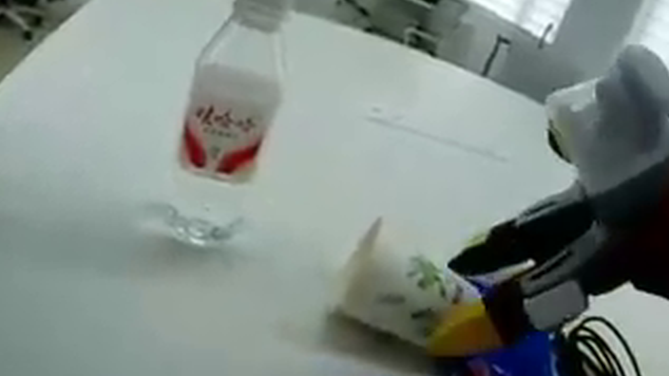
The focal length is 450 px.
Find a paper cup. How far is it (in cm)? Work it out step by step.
Location: (399, 292)
Edge pixels: (376, 329), (427, 256)
Apparent size = sqrt((427 - 376)**2 + (329 - 256)**2) = 89 px
Real size ~ 5.5 cm
Distance from the camera = focal length * real size / apparent size = 450 * 5.5 / 89 = 27.8 cm
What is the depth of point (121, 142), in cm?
37.8
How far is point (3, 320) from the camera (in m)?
0.211
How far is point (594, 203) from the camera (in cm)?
18.6
